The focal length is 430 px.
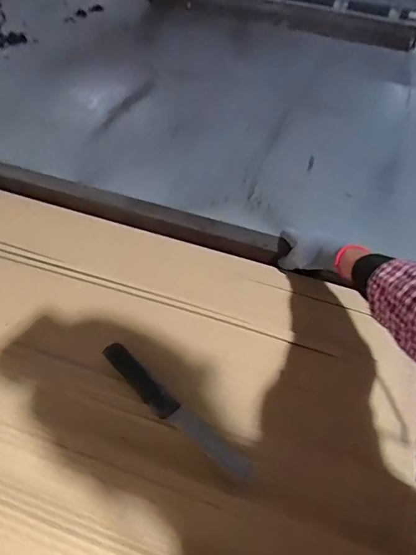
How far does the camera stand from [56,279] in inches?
26.16

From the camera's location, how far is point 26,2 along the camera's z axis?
1599mm

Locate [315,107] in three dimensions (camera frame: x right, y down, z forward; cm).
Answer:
(29.4, -46.6, 119.3)

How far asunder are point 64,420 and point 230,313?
10.44 inches

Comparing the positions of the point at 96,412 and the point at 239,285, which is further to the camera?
the point at 239,285

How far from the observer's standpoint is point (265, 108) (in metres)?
1.188

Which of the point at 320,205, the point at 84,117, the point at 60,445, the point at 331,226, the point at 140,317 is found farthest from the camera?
the point at 331,226

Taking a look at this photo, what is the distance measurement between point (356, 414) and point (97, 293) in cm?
39.4

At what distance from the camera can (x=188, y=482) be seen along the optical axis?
0.473 metres

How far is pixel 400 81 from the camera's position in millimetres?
1308

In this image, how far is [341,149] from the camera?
1222 mm

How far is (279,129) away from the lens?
3.879 ft

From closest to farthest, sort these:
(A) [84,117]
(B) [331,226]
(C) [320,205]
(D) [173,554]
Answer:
(D) [173,554]
(A) [84,117]
(C) [320,205]
(B) [331,226]

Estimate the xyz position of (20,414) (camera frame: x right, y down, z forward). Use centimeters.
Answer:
(-22.6, 16.5, 52.3)

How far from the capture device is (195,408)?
1.754 ft

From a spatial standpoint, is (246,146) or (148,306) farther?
(246,146)

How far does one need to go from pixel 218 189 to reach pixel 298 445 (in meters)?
0.790

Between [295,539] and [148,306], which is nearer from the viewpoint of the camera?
[295,539]

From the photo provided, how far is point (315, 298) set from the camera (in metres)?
0.678

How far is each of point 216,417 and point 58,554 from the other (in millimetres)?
214

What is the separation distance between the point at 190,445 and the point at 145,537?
0.102m

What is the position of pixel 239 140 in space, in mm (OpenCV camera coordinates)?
(85, -370, 1174)

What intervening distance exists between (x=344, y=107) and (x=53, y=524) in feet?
3.874
